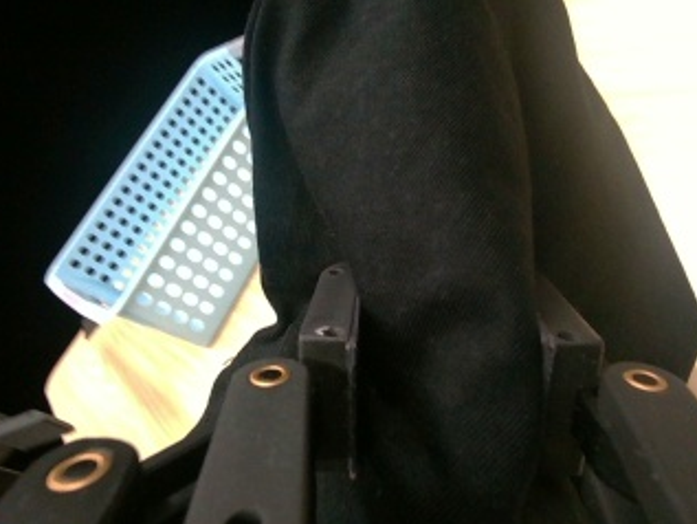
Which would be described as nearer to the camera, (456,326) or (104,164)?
(456,326)

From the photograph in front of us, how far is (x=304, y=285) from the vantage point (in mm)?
126

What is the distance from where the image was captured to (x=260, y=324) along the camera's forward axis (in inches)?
14.69

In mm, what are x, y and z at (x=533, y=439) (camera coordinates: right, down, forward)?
(28, 26, 69)

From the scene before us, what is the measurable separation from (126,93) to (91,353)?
676 mm

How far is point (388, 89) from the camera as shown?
0.244ft

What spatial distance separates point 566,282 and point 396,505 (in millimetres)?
74

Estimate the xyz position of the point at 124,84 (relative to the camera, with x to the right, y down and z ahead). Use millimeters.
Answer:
(-459, -365, 1010)

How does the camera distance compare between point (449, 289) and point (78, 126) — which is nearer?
point (449, 289)

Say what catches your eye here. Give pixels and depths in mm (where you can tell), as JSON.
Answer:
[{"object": "fabric", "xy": [432, 219], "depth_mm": 74}, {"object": "basket", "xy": [157, 230]}]

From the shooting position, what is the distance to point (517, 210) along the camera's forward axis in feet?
0.25

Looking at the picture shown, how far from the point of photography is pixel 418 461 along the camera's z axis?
76mm

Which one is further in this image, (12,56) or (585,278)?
(12,56)

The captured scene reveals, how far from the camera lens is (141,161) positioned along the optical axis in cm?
53.0

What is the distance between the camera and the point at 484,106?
7.4cm

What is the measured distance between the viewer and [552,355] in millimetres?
69

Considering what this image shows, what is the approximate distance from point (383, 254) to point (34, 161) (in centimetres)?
109.9

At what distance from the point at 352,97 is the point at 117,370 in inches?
19.03
